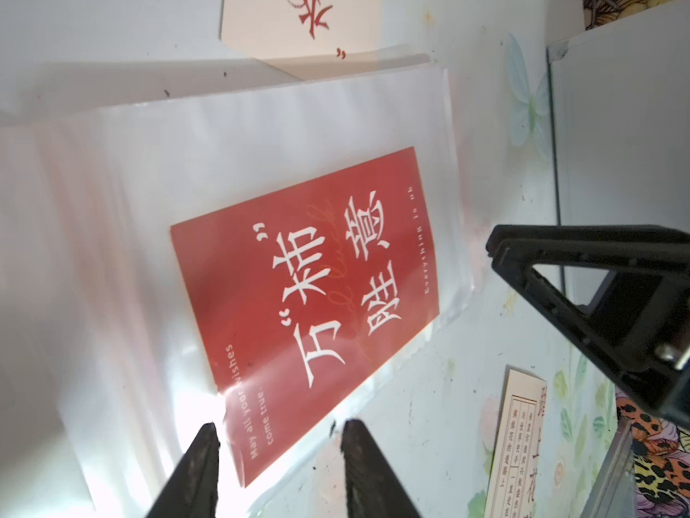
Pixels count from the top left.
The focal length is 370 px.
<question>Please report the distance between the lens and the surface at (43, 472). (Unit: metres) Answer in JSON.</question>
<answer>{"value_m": 0.091}</answer>
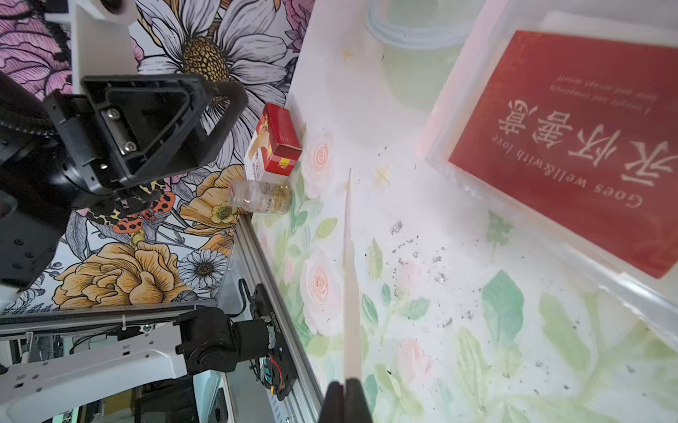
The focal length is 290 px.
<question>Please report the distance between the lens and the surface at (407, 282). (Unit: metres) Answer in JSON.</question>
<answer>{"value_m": 0.287}</answer>
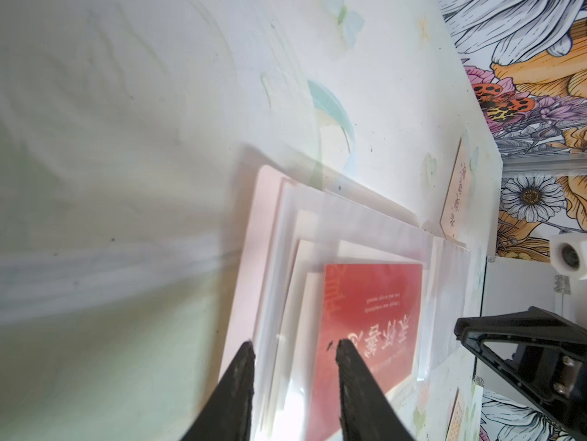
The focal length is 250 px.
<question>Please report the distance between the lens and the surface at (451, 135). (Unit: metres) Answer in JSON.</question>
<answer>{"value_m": 0.333}</answer>
